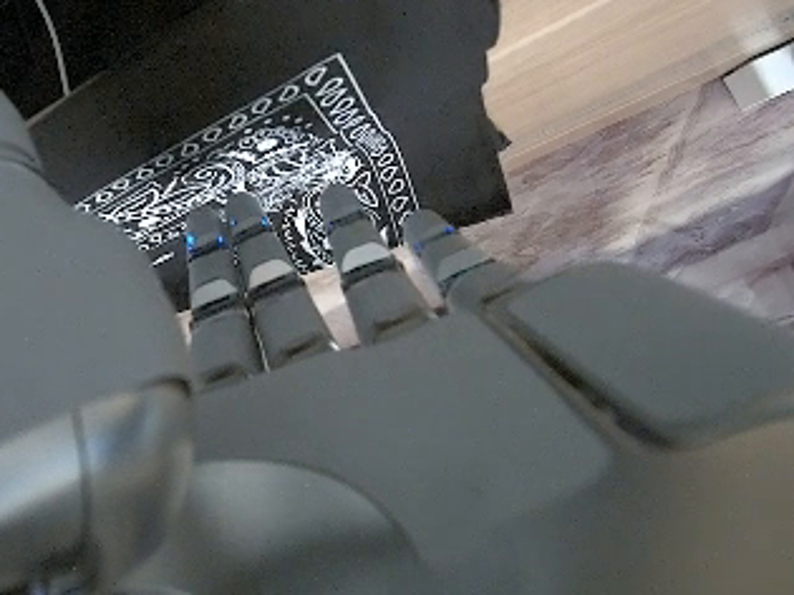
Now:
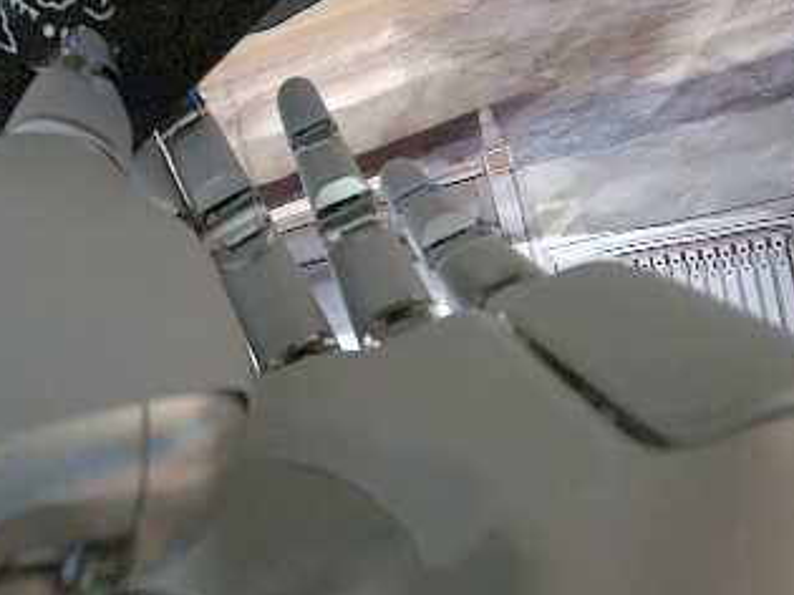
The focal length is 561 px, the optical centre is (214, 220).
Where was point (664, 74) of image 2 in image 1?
[621, 241]
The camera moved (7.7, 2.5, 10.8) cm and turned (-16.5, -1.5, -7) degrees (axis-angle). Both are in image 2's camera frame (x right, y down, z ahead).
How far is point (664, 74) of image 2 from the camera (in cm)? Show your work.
Match in image 1: (621, 241)
Lens distortion: small, but non-square pixels can throw off triangulation
Depth: about 57.5 cm
